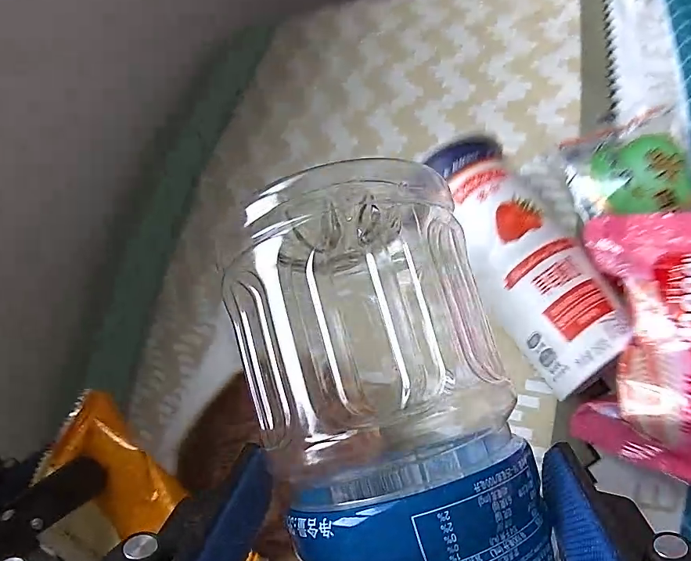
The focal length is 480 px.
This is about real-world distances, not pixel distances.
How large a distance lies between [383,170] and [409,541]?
8.0 cm

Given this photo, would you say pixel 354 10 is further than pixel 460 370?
Yes

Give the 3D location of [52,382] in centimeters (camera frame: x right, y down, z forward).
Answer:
(-26.6, 8.2, 36.9)

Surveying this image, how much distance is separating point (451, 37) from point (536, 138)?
0.385 ft

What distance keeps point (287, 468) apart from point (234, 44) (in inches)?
18.04

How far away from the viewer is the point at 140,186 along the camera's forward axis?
16.24 inches

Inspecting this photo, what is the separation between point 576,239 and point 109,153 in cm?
40.7

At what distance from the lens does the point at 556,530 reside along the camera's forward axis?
0.091 meters

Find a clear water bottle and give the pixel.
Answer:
(385,390)

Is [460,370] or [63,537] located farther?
[63,537]

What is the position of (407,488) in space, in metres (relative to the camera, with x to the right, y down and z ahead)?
(0.011, 0.040, 0.087)

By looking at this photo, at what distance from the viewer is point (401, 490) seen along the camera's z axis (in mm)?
87

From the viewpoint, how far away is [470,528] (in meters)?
0.081

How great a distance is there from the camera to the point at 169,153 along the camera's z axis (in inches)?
16.11

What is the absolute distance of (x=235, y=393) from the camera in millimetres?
219

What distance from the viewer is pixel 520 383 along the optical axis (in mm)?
194

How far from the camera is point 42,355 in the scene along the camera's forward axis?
14.33 inches

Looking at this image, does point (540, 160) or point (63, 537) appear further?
point (540, 160)
